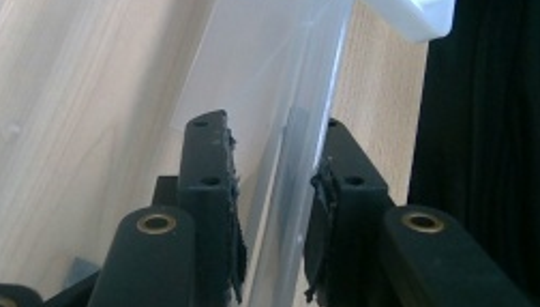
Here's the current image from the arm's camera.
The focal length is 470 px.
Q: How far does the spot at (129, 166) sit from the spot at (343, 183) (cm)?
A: ~11 cm
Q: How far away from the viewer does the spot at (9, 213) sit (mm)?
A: ~150 mm
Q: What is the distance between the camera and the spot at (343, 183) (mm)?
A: ~85 mm
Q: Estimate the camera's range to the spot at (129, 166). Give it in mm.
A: ~168 mm
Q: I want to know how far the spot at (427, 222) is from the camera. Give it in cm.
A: ~8 cm
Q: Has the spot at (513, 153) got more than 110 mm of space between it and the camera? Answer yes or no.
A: yes
